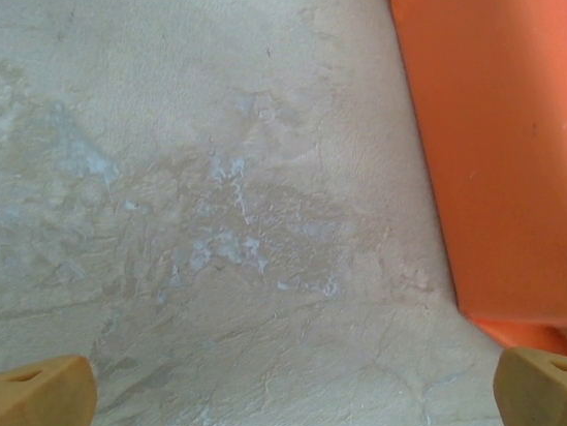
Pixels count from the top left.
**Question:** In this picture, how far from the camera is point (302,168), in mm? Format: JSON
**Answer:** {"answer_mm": 176}

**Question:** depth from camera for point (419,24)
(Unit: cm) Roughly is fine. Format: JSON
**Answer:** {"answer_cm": 20}

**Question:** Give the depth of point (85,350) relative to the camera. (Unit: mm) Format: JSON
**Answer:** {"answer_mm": 132}

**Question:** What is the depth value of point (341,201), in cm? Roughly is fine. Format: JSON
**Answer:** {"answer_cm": 18}

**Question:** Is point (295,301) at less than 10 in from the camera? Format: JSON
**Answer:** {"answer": true}

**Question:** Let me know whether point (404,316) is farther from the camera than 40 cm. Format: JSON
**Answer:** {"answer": false}

